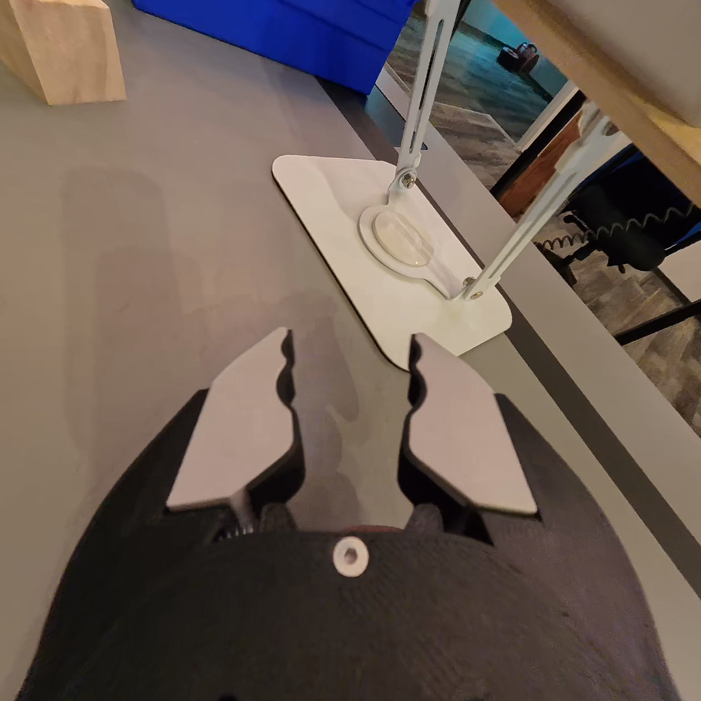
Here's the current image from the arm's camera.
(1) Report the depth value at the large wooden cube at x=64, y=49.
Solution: Somewhere near 6.9 inches.
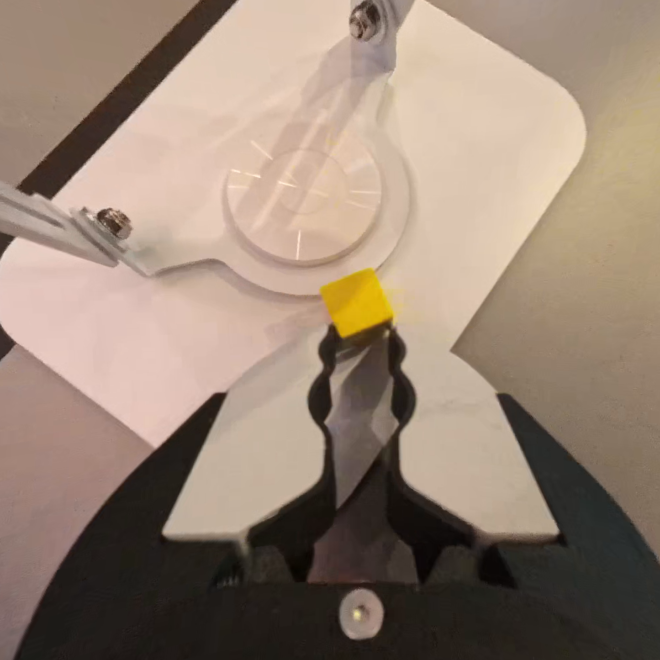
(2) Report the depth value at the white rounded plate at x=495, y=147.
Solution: Somewhere near 6.4 inches.
